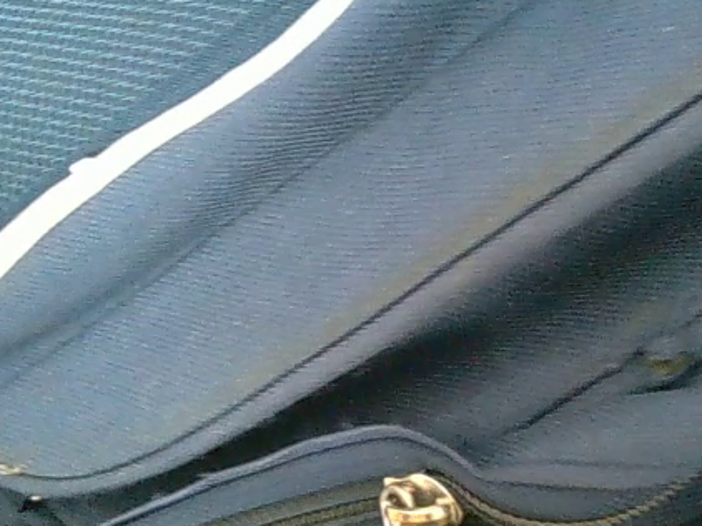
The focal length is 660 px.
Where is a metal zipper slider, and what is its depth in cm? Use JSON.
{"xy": [420, 506], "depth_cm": 9.3}
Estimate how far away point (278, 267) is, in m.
0.103
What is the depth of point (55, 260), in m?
0.110
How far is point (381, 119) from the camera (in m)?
0.099
